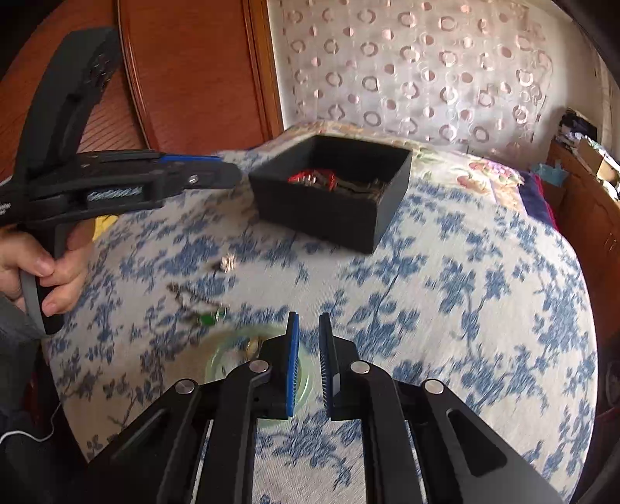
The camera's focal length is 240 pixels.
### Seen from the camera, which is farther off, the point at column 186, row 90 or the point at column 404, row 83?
That's the point at column 404, row 83.

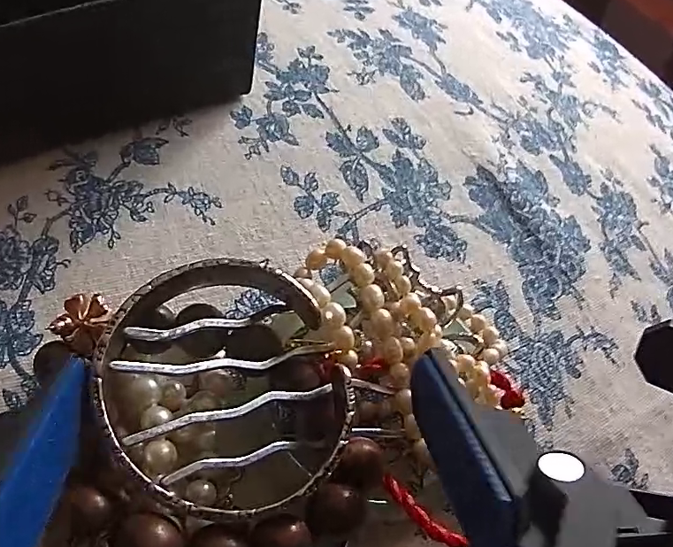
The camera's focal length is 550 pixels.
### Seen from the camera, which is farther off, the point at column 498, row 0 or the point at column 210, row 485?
That's the point at column 498, row 0.

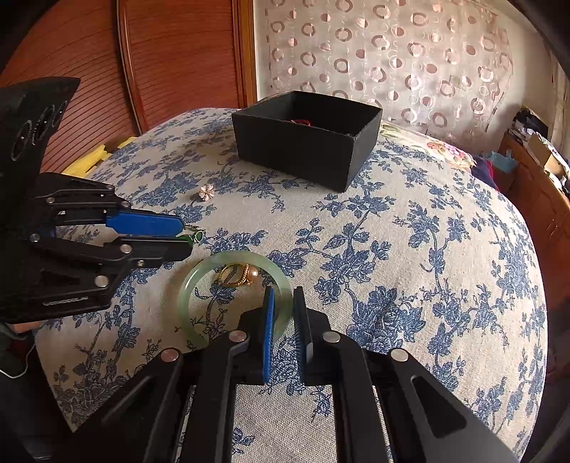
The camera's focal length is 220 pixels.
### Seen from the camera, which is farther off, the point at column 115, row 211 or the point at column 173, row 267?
That's the point at column 173, row 267.

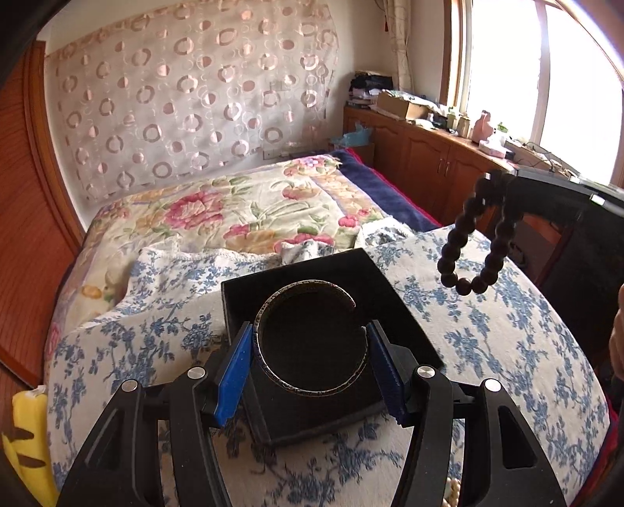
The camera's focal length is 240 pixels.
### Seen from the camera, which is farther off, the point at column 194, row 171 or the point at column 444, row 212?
That's the point at column 194, row 171.

